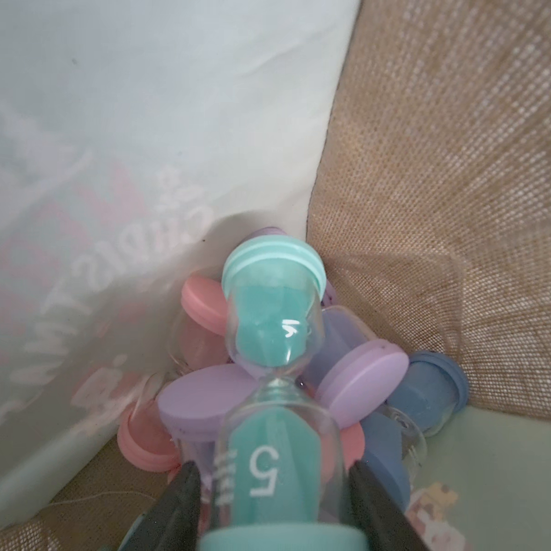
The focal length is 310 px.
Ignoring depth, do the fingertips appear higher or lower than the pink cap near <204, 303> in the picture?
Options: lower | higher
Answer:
lower
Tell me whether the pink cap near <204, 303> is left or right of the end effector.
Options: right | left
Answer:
left
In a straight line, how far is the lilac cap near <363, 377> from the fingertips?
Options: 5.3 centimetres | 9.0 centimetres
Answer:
5.3 centimetres
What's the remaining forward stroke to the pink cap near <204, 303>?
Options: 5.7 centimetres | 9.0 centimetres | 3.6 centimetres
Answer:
5.7 centimetres
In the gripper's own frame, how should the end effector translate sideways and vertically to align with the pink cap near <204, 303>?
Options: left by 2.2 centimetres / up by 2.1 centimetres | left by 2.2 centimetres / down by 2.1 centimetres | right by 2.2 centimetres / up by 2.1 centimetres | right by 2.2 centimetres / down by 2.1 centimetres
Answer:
left by 2.2 centimetres / up by 2.1 centimetres
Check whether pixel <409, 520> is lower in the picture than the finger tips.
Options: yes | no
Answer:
yes
